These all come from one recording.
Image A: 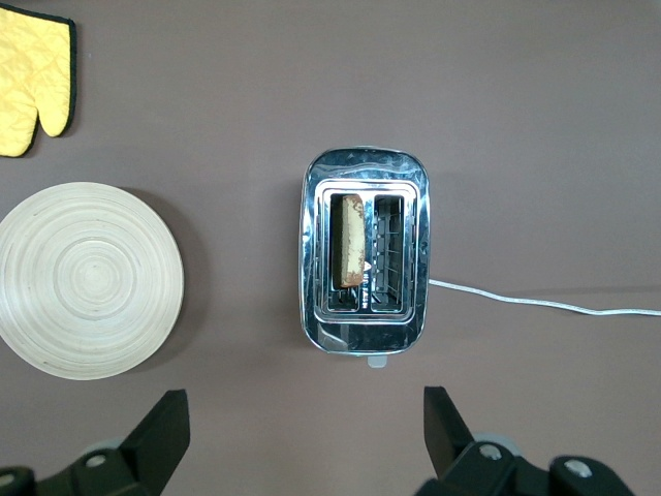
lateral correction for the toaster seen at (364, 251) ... Right
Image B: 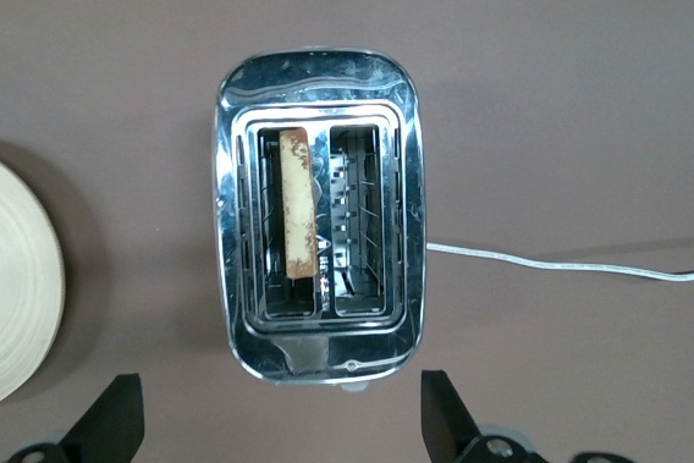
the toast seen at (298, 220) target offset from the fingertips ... 3 millimeters right; 33 millimeters up; 164 millimeters forward
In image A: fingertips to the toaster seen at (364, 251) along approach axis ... 281 millimeters
